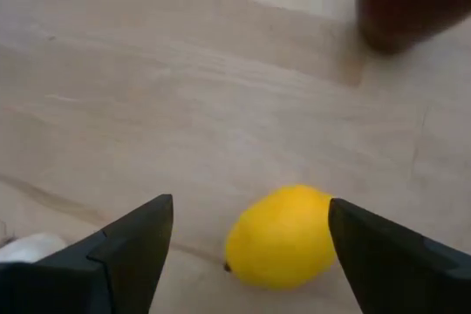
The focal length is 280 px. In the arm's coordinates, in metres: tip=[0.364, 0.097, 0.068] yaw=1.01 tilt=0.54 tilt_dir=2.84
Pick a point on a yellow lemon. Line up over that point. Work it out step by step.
Yellow lemon: pixel (283, 235)
Where the gripper would land: (259, 205)
Gap right in the picture ≈ 0.012 m
Gap up in the picture ≈ -0.015 m
Picture right, in the arm's axes = (cos(yaw), sin(yaw)) = (cos(1.01), sin(1.01)) = (0.532, 0.847)
Picture up, in the arm's axes = (-sin(yaw), cos(yaw)) = (-0.847, 0.532)
Move = gap right × picture right + gap up × picture up = 0.012 × (0.532, 0.847) + (-0.015) × (-0.847, 0.532) = (0.019, 0.002) m
Goal = tip + move = (0.364, 0.097) + (0.019, 0.002) = (0.383, 0.099) m
Length of the move = √(0.019² + 0.002²) = 0.019 m
Lined up before the move (within 0.02 m)? 0.019 < 0.02, so yes
